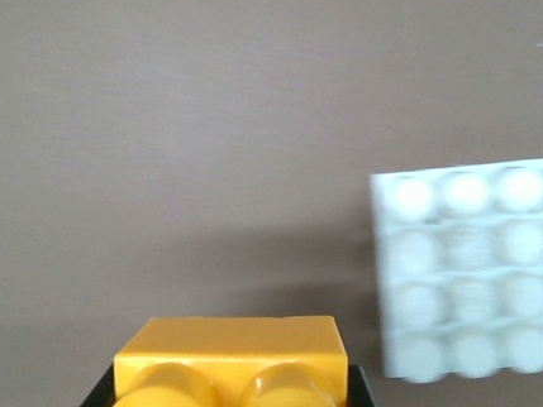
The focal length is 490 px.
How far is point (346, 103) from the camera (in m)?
0.295
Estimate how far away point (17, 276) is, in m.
0.309
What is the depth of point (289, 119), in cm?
29.7
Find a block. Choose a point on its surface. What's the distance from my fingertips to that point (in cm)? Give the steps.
Where the fingertips would meet: pixel (236, 385), depth ~ 16.4 cm
Block: pixel (489, 248), depth ~ 28.7 cm
Ahead = object depth - fingertip depth = 28.7 - 16.4 = 12.3 cm
Right of the fingertips ~ 14.1 cm
Down from the fingertips ~ -3.4 cm
Straight-line distance = sqrt(ahead**2 + right**2 + down**2) = sqrt(12.3**2 + 14.1**2 + (-3.4)**2) = 19.0 cm
